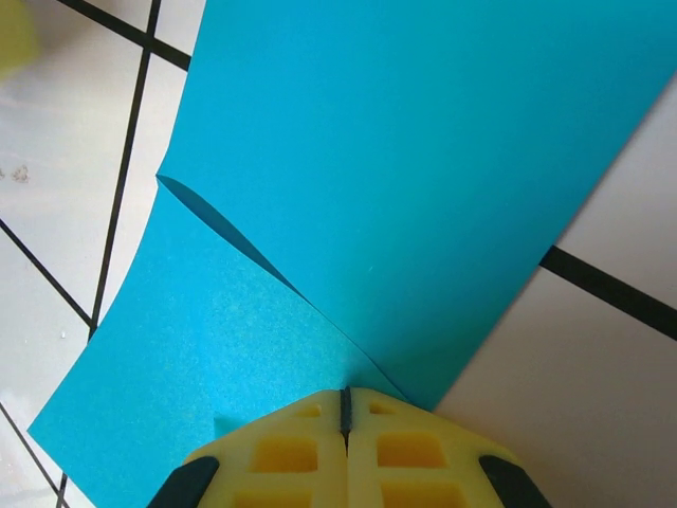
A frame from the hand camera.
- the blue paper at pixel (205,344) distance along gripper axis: 2.6 centimeters.
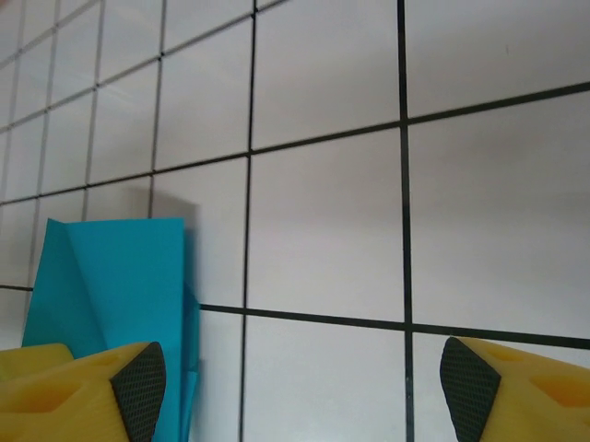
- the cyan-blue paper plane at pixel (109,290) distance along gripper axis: 12.8 centimeters.
